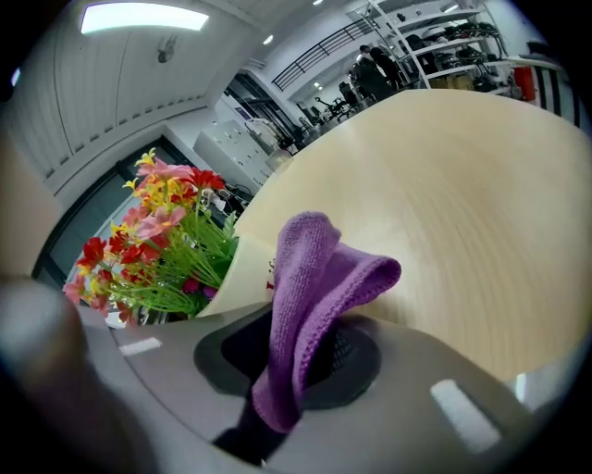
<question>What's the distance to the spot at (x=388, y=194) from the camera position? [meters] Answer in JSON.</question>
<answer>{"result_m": 0.18}</answer>
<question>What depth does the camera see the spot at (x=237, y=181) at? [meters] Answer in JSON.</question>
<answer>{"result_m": 2.14}</answer>
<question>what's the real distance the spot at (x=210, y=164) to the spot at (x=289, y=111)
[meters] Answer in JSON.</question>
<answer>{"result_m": 5.25}</answer>
